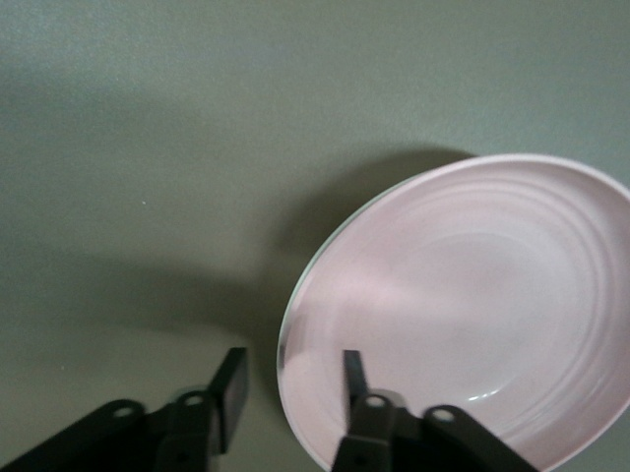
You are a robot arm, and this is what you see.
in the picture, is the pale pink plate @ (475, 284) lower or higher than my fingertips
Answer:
Higher
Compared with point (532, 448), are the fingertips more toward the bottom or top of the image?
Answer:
Top
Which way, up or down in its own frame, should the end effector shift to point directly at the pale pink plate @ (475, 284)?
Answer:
Up
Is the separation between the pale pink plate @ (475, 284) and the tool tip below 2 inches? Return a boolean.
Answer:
False
